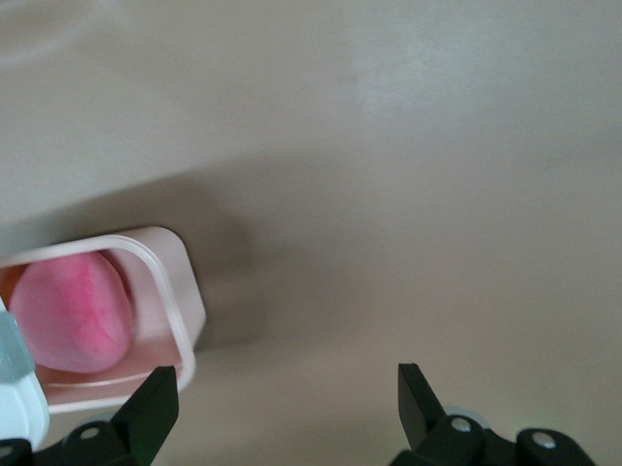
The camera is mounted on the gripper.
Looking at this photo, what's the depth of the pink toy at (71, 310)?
Depth: 49.0 cm.
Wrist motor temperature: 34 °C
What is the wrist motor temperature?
34 °C
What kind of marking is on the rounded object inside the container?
Darker pink streaks
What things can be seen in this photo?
A pale container with a pink rounded object in it, a white and light blue item, and two black gripper fingers on a plain pale surface.
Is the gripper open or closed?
The gripper is open, with a wide gap between its fingers.
